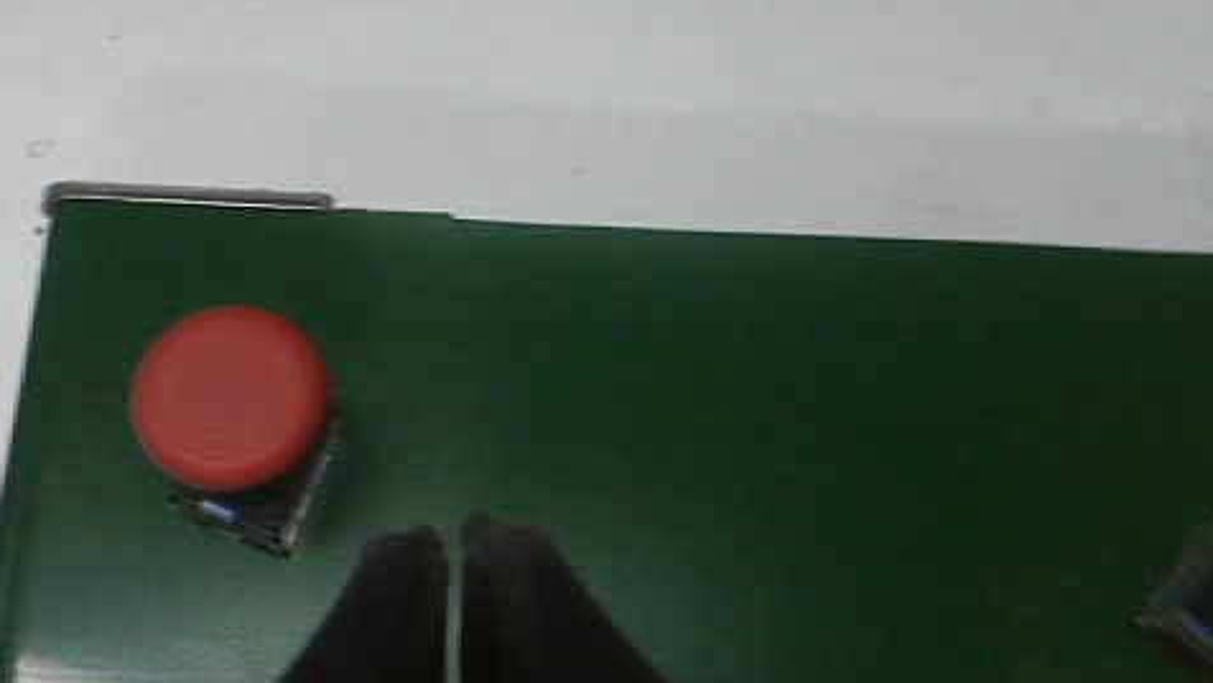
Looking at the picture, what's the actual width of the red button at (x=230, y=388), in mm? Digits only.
39
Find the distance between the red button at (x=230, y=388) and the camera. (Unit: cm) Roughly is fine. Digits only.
25
